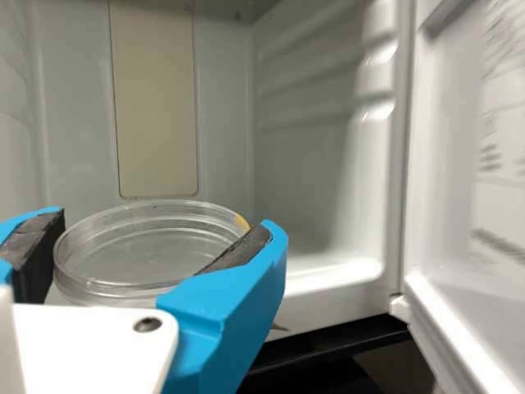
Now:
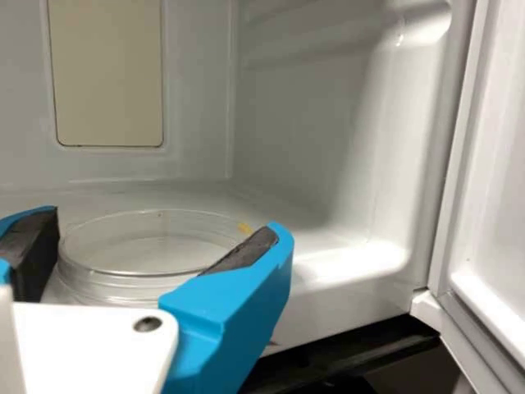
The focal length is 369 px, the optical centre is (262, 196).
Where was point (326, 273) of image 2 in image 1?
[321, 281]
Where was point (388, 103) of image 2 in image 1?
[361, 159]
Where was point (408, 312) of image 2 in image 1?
[387, 312]
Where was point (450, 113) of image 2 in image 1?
[400, 166]
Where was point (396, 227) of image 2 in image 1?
[373, 248]
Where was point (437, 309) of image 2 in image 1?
[406, 307]
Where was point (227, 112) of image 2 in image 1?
[249, 164]
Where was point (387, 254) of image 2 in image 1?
[368, 268]
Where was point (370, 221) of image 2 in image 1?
[356, 244]
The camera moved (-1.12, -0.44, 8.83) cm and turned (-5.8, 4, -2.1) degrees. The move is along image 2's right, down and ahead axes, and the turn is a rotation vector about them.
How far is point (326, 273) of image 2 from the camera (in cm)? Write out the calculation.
Match in image 1: (321, 281)
Lens distortion: small
With the camera's turn undone = (321, 281) rotated by (5.8, -4, 2.1) degrees = (292, 243)
Shift in x = 292 - 326 = -34 px
Pixels from centre = 292 - 262 = 30 px
Depth = (focal length * move right - pixels from centre * move ahead) / shift = (369 * (-1.12) - 30 * 8.83) / (-34) = (-413.28 - 264.9) / (-34) = -678.18 / (-34) = 19.9 cm
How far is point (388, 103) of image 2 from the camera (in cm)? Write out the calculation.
Match in image 1: (361, 159)
Lens distortion: small
With the camera's turn undone = (361, 159) rotated by (5.8, -4, 2.1) degrees = (337, 125)
Shift in x = 337 - 388 = -51 px
Pixels from centre = 337 - 262 = 75 px
Depth = (focal length * move right - pixels from centre * move ahead) / shift = (369 * (-1.12) - 75 * 8.83) / (-51) = (-413.28 - 662.25) / (-51) = -1075.53 / (-51) = 21.1 cm
